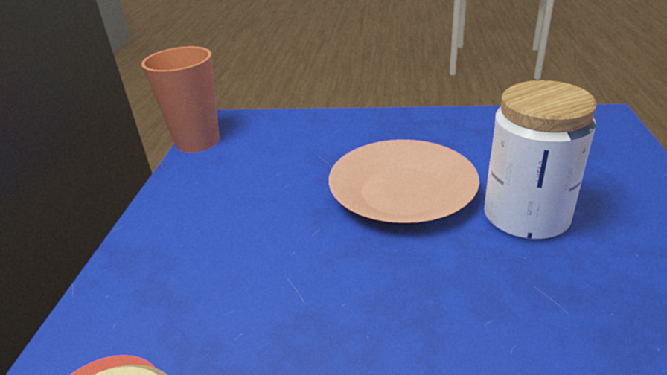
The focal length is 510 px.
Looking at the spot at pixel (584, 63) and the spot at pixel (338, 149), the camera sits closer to the spot at pixel (338, 149).
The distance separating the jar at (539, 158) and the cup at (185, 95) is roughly 40 centimeters.
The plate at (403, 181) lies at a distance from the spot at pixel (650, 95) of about 201 centimeters.
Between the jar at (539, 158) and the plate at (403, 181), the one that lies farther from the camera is the plate.
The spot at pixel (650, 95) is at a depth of 209 centimeters.
